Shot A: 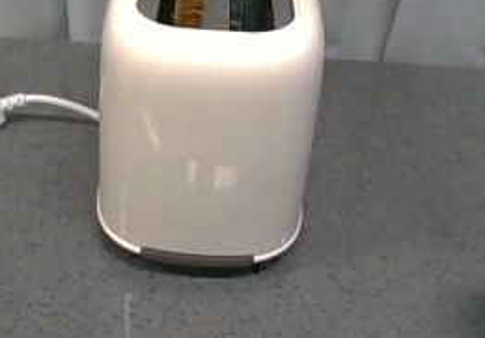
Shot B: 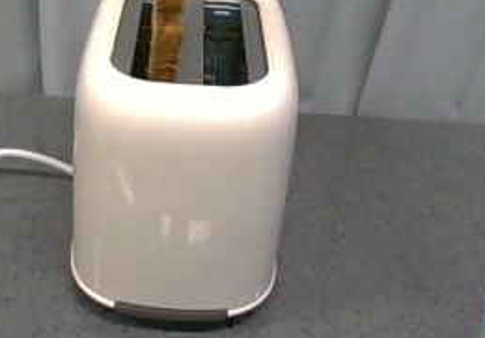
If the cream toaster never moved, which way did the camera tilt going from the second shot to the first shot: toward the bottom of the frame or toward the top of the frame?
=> toward the bottom of the frame
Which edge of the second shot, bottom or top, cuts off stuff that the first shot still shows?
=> bottom
